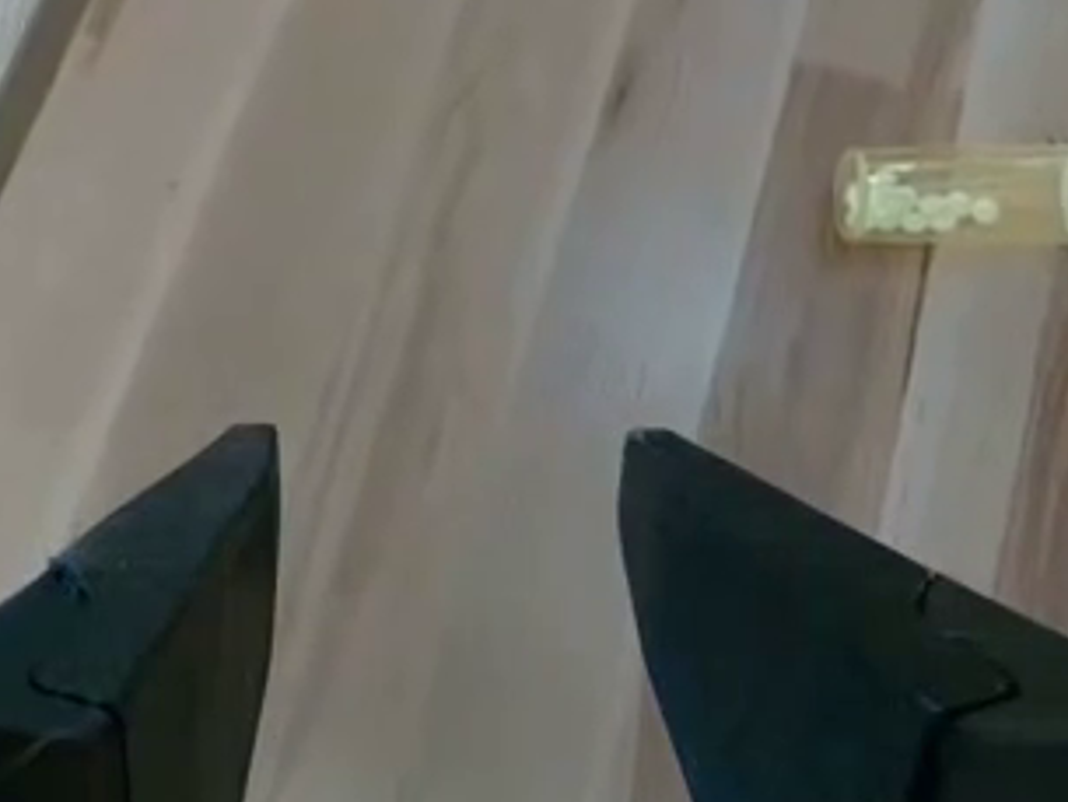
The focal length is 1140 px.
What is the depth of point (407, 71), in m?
0.309
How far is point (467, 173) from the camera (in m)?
0.298
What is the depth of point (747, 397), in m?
0.274
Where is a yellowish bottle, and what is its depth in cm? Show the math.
Pixel: (989, 194)
Edges: (990, 145), (990, 246)
Size in pixels = 246 - 145 = 101 px
Physical size ≈ 2.5 cm
Depth = focal length * physical size / size in pixels = 1140 * 2.5 / 101 = 28.2 cm
